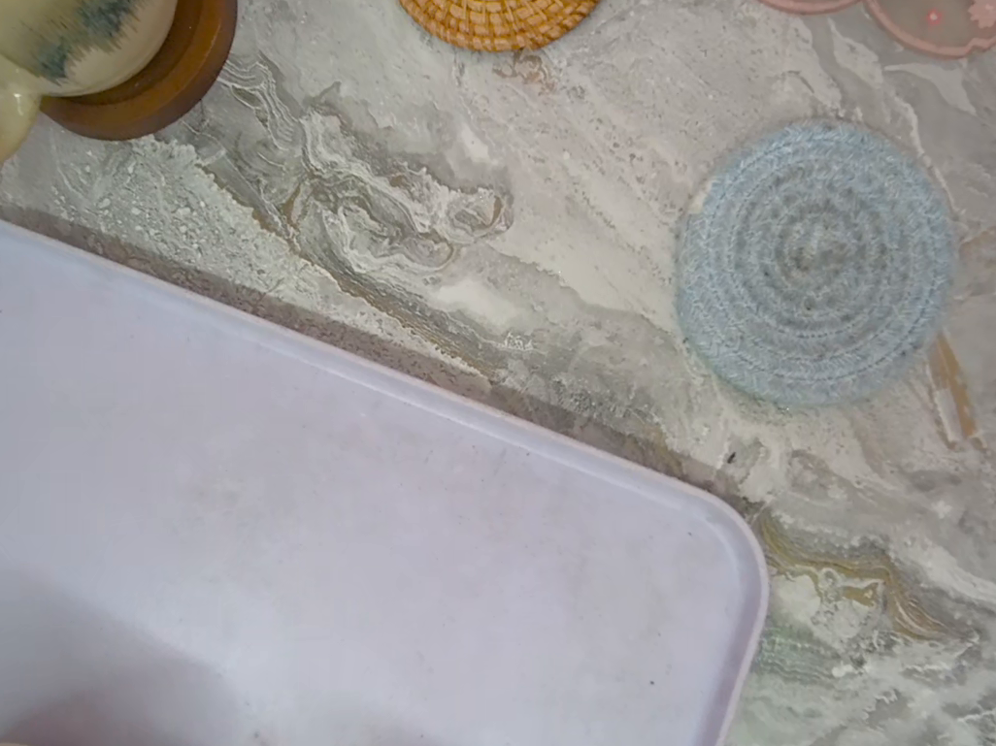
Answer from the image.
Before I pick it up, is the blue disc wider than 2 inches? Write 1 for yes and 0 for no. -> 1
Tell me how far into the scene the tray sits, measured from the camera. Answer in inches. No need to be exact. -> From the viewpoint of this photo, the tray is 11 inches away.
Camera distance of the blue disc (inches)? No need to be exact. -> Relative to the camera, the blue disc sits at a depth of 10 inches.
